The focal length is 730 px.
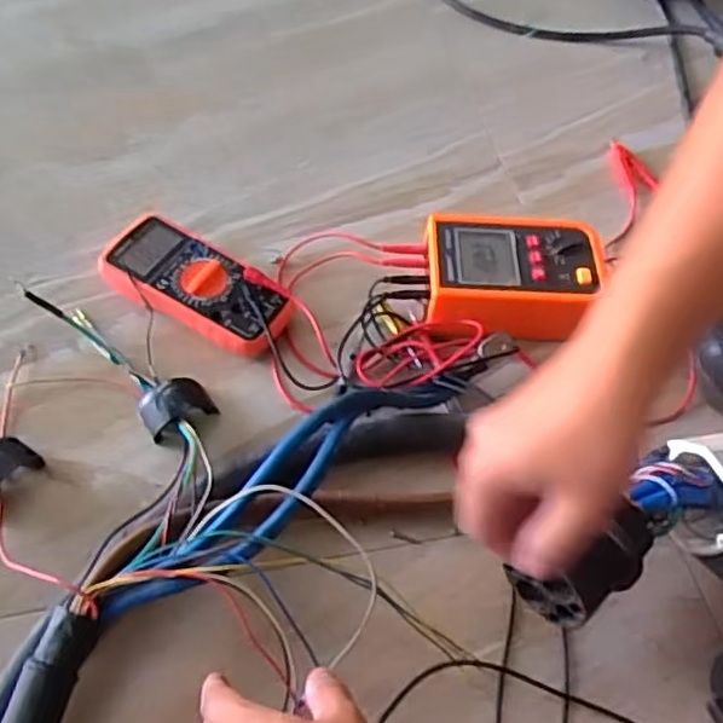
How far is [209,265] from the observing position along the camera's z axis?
66.8cm

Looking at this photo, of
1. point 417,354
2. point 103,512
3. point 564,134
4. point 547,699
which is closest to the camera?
point 547,699

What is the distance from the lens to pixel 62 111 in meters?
0.853

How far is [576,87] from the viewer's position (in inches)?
36.68

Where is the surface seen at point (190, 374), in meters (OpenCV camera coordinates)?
(-0.152, 0.011, 0.647)

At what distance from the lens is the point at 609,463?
333 millimetres

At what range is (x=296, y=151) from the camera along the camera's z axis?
0.834 meters

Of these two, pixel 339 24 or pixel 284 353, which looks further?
pixel 339 24

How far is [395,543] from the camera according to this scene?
0.563 m

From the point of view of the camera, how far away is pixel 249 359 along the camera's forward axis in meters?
0.657

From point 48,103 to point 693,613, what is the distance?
853 millimetres

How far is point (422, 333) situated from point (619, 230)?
0.294 m

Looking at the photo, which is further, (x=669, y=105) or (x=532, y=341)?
(x=669, y=105)

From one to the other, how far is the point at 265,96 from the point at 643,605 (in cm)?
69.2

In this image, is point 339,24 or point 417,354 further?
point 339,24

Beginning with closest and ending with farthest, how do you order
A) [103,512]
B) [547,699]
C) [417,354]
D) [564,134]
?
[547,699]
[103,512]
[417,354]
[564,134]

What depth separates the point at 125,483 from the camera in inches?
23.08

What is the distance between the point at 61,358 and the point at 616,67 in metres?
0.787

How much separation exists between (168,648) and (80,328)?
0.952 ft

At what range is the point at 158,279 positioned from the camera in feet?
2.142

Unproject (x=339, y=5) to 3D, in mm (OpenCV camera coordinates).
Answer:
(-31, -488, 999)

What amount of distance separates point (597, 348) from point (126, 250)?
0.481 meters

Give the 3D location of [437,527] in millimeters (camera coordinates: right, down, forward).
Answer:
(59, 130, 569)
